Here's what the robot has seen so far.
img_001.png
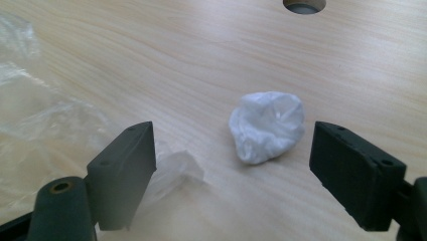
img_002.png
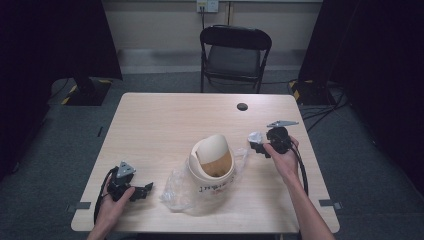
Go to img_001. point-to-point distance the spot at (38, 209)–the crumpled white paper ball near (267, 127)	13 centimeters
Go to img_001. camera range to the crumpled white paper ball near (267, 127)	16 centimeters
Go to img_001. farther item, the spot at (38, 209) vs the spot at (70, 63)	the spot at (70, 63)
